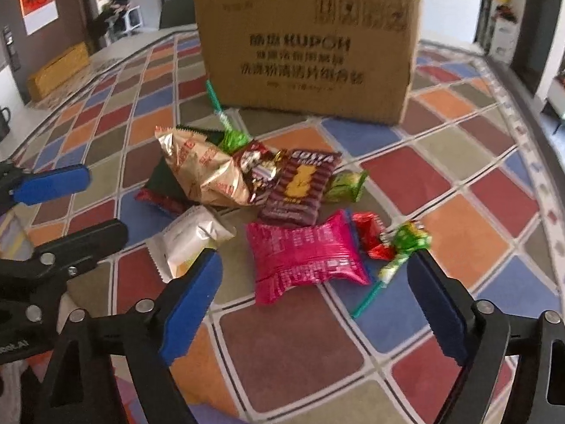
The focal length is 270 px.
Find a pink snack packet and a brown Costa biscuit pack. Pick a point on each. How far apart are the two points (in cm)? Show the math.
Pink snack packet: at (316, 253), depth ~ 15.1 cm
Brown Costa biscuit pack: at (293, 204), depth ~ 19.6 cm
Gap across the image ~ 2.9 cm
Depth gap = 19.6 - 15.1 = 4.5 cm
Straight-line distance = sqrt(gap across the image**2 + depth gap**2) = sqrt(2.9**2 + 4.5**2) = 5.4 cm
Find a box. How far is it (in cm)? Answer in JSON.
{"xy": [319, 44], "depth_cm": 22.9}
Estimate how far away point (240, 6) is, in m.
0.214
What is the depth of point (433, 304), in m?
0.080
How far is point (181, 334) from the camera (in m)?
0.065
